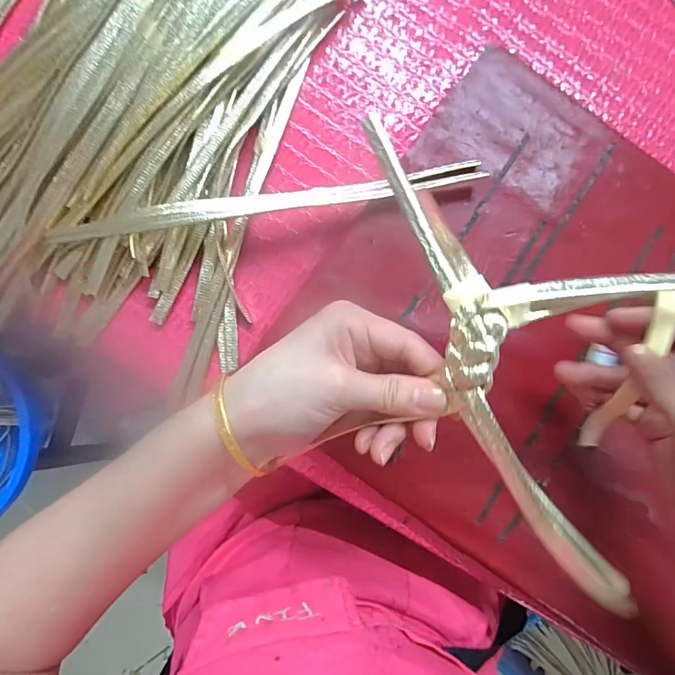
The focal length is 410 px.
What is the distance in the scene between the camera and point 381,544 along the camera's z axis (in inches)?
15.23

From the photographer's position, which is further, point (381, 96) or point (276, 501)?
point (276, 501)

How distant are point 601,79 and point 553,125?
2.83 inches

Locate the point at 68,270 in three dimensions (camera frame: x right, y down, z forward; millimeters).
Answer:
(-189, -47, 307)

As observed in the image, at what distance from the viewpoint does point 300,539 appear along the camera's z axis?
14.33 inches

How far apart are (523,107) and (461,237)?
0.102 meters

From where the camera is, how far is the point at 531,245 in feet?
0.917

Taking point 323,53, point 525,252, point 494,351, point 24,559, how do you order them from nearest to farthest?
point 494,351
point 24,559
point 525,252
point 323,53

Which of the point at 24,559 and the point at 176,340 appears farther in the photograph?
the point at 176,340

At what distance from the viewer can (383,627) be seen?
0.801 feet

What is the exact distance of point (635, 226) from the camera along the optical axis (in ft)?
0.892

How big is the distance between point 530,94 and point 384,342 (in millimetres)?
228

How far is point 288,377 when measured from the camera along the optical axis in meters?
0.178

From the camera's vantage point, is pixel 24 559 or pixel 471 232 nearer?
pixel 24 559

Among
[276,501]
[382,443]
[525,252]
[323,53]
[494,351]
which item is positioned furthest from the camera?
[276,501]

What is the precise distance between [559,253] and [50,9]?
384mm

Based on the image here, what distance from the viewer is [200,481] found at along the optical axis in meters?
0.200

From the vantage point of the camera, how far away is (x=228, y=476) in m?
0.205

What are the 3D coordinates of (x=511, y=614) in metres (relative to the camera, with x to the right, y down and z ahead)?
(0.169, 0.269, 0.375)

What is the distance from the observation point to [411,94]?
305 millimetres

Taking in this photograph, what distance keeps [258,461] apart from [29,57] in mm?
299

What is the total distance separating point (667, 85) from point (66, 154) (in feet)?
1.427

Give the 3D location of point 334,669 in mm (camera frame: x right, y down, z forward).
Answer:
(-1, 166, 200)
